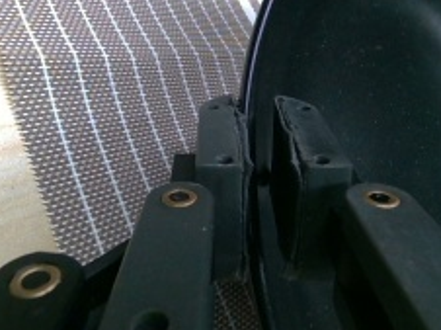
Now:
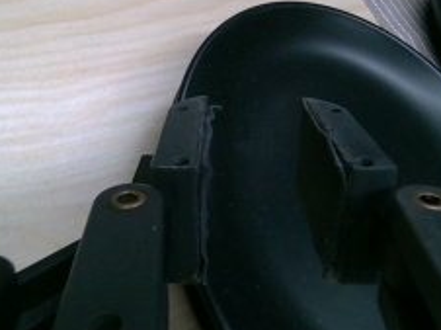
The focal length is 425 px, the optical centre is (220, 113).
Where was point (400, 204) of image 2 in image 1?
on the gripper
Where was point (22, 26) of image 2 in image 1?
out of view
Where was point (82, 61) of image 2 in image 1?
out of view
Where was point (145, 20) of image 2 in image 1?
out of view
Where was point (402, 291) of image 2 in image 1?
on the gripper
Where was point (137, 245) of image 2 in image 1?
on the gripper
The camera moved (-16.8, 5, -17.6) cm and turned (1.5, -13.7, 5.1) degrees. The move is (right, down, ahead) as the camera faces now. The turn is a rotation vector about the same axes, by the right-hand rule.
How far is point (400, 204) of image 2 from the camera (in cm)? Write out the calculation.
Same point in image 1: it moves with the camera, so can't triangulate
Depth ≈ 6.9 cm
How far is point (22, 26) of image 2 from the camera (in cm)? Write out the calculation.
Same point in image 1: out of view, so can't triangulate
Depth ≈ 18.5 cm
